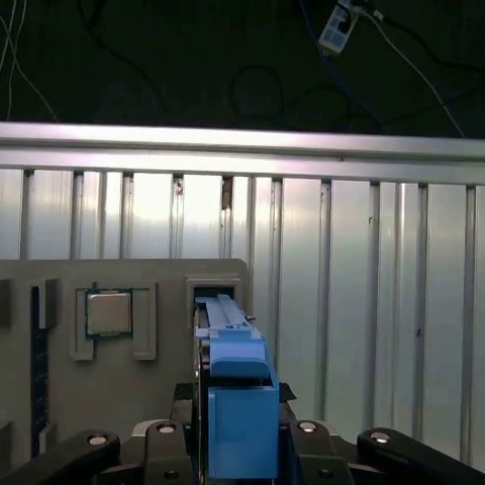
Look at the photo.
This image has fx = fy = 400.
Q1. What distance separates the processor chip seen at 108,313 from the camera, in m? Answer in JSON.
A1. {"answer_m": 0.302}

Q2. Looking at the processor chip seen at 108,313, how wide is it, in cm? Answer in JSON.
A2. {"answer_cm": 3.2}

